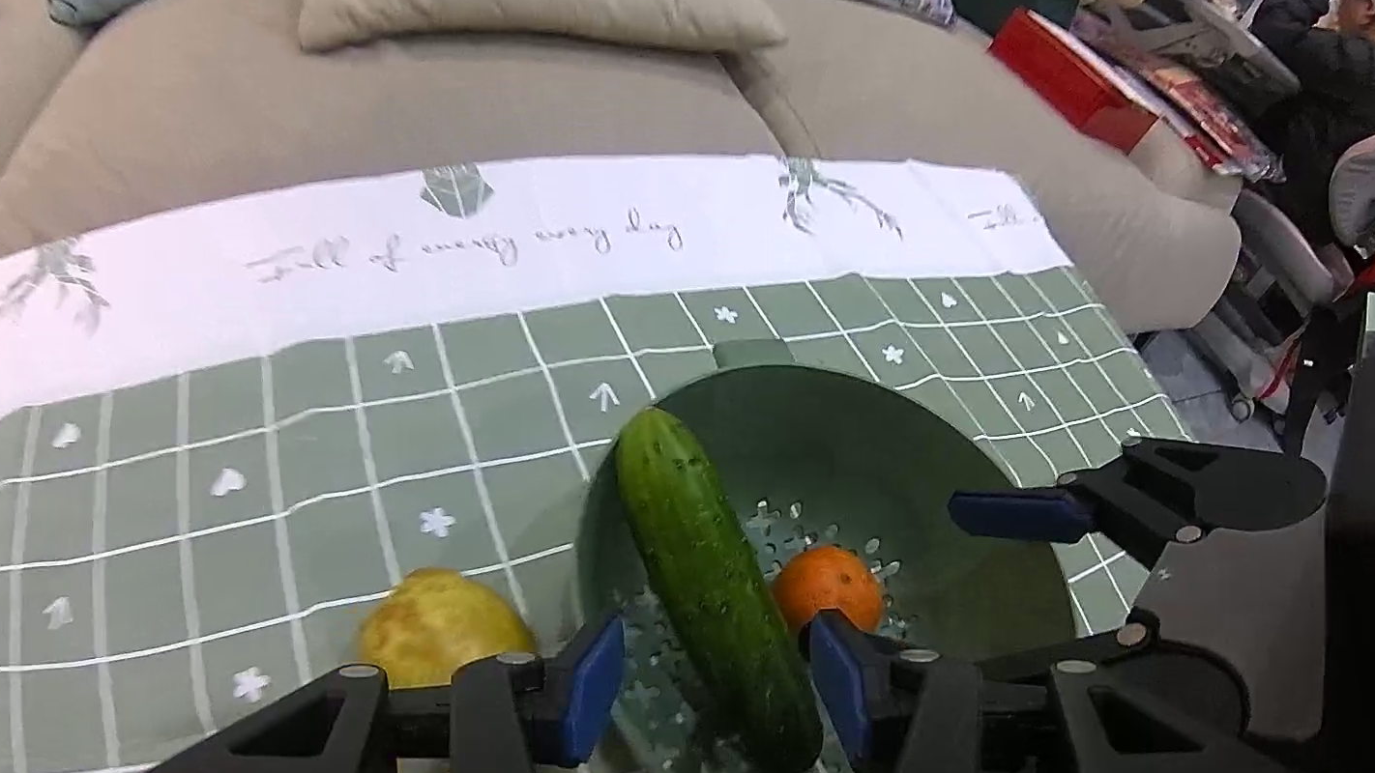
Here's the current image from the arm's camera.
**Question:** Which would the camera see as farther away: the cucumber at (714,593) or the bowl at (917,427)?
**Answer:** Probably the bowl.

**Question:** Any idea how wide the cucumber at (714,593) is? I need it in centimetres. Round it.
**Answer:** Approximately 4 cm.

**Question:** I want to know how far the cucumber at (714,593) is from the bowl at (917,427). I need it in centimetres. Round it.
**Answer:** approx 13 cm

